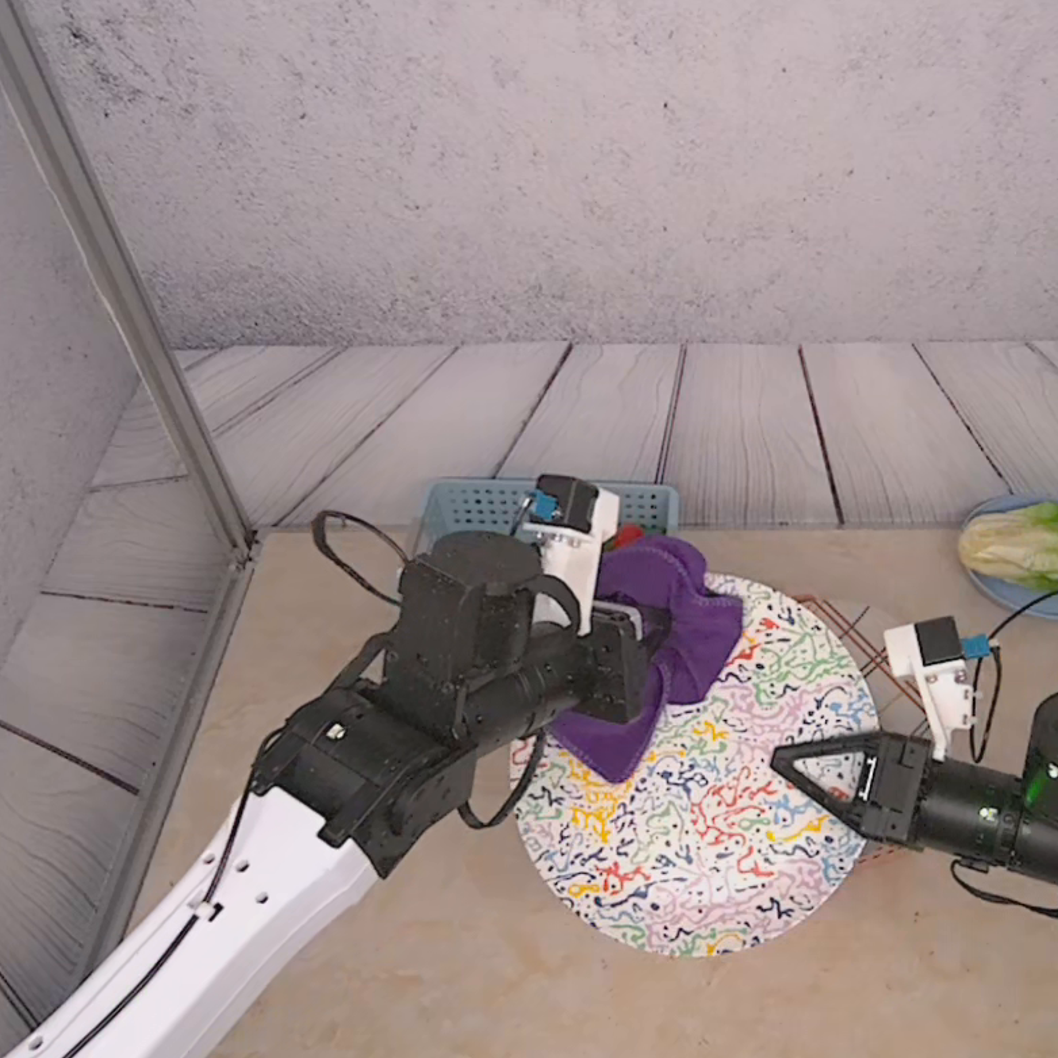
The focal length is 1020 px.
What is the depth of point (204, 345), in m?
1.082
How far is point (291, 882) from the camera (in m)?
0.450
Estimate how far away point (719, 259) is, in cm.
100.8
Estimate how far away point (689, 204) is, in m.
0.968
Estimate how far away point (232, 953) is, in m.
0.435
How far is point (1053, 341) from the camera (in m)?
1.081
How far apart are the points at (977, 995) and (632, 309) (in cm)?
73.0
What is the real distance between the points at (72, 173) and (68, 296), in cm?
10.8
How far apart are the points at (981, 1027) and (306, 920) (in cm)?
61.9
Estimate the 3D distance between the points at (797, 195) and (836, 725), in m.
0.548
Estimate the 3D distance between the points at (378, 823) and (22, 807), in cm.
55.1
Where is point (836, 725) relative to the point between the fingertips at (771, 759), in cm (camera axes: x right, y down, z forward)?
4.3, -2.2, 0.0
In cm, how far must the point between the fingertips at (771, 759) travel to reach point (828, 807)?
5.3
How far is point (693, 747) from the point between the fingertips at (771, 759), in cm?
5.5
